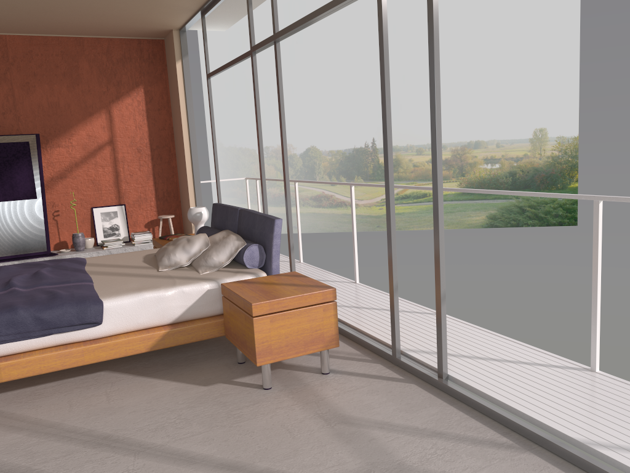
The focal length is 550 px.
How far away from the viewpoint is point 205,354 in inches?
158

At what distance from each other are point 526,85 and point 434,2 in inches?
837

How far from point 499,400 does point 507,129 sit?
2143 cm

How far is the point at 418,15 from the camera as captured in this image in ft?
73.8

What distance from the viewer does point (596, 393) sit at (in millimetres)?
2868

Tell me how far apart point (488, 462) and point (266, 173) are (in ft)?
76.1

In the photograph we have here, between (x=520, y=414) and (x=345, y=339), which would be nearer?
(x=520, y=414)

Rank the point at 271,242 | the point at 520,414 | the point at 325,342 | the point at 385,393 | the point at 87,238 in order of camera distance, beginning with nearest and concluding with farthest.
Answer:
the point at 520,414, the point at 385,393, the point at 325,342, the point at 271,242, the point at 87,238

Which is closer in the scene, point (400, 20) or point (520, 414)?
point (520, 414)

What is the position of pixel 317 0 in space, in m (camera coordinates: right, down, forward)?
(0.12, -10.06, 23.31)

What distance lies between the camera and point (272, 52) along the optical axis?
24.1 metres

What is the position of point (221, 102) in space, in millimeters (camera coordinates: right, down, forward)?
(-4276, -6139, 25031)

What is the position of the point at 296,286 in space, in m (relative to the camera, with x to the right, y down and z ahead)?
(-0.12, 0.32, 3.52)

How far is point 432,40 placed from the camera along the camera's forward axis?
9.56 ft

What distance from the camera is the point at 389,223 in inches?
135

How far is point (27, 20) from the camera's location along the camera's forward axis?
6.48m

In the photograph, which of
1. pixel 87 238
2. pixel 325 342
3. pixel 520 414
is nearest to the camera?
pixel 520 414

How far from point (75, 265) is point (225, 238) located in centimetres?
137

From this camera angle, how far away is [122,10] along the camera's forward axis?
6342mm

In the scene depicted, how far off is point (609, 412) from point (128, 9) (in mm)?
6186

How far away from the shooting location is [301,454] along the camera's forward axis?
102 inches

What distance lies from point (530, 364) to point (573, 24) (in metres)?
22.0
